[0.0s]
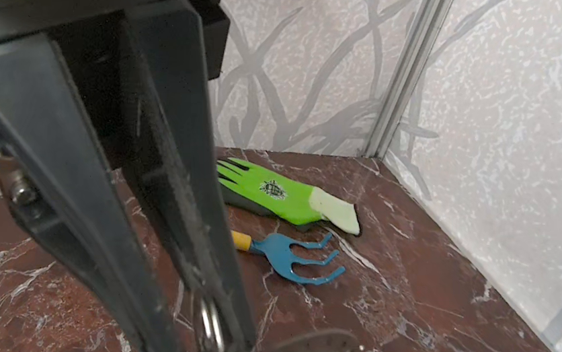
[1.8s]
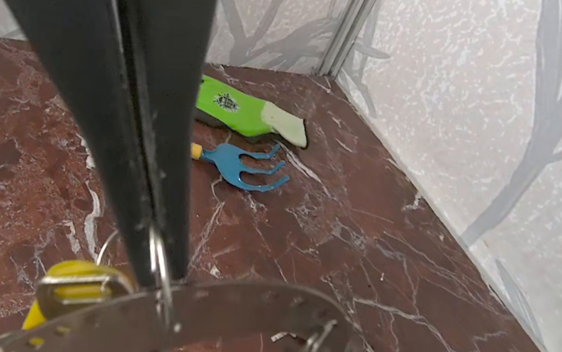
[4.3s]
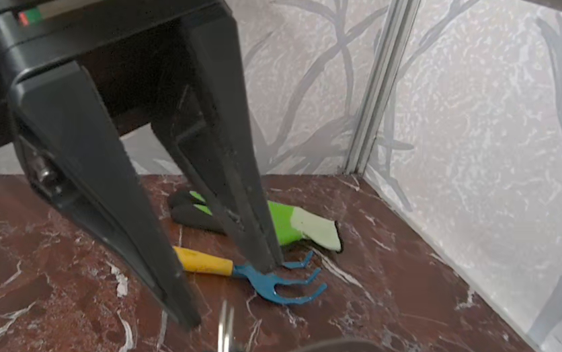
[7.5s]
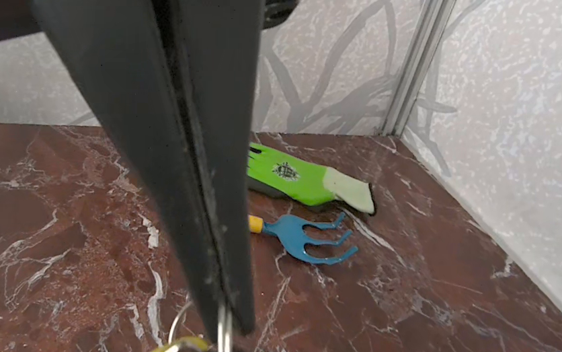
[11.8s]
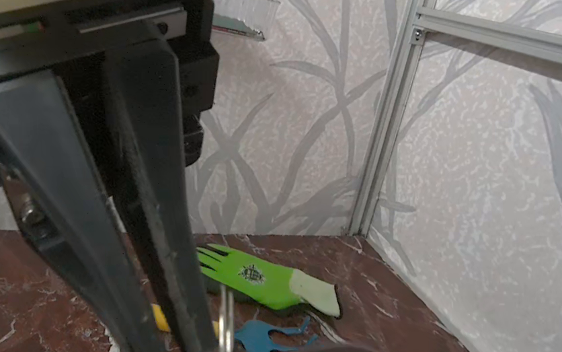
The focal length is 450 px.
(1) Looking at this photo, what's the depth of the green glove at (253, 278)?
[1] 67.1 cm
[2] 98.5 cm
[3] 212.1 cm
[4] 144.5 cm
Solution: [1] 67.1 cm
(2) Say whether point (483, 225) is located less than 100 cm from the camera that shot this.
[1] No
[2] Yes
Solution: [2] Yes
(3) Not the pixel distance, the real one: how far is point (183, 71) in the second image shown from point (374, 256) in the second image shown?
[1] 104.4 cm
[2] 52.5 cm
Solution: [2] 52.5 cm
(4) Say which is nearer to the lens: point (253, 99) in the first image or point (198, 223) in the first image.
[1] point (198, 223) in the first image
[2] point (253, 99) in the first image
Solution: [1] point (198, 223) in the first image
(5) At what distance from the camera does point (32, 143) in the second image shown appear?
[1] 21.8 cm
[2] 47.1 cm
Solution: [2] 47.1 cm
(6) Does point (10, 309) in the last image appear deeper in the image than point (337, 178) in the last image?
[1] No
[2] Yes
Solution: [1] No
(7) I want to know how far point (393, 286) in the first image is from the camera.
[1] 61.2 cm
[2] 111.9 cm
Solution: [1] 61.2 cm
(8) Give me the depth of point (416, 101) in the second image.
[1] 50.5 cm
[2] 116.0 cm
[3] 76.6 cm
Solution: [3] 76.6 cm
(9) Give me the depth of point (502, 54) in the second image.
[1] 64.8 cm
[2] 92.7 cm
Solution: [1] 64.8 cm
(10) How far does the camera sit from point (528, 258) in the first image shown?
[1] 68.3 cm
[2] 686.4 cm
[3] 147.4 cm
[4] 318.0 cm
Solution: [1] 68.3 cm
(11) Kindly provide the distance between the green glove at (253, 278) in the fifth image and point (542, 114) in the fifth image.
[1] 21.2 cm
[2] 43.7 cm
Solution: [2] 43.7 cm
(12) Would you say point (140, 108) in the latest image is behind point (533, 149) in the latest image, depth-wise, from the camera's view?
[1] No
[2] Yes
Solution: [1] No
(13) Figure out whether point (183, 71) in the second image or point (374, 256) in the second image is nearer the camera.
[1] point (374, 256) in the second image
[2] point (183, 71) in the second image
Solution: [2] point (183, 71) in the second image
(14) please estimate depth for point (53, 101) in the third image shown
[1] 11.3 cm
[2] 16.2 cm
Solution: [1] 11.3 cm
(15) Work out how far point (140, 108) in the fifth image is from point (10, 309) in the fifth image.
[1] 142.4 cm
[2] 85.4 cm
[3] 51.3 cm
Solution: [3] 51.3 cm
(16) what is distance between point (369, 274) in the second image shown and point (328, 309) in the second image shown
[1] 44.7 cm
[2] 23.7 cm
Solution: [1] 44.7 cm
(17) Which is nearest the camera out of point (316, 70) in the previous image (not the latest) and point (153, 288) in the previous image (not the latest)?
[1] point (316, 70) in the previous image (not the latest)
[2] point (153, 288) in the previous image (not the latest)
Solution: [2] point (153, 288) in the previous image (not the latest)
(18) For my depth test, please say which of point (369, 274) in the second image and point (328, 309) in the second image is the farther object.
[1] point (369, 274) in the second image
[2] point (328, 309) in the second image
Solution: [1] point (369, 274) in the second image
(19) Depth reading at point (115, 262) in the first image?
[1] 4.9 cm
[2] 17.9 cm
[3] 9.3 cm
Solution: [3] 9.3 cm
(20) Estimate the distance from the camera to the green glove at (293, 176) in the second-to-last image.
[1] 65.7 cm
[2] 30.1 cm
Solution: [1] 65.7 cm
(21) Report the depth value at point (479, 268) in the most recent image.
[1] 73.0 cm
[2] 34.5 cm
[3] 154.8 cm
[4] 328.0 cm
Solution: [1] 73.0 cm
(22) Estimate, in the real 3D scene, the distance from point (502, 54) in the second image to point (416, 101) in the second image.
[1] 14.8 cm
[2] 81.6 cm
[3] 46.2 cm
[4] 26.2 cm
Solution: [1] 14.8 cm
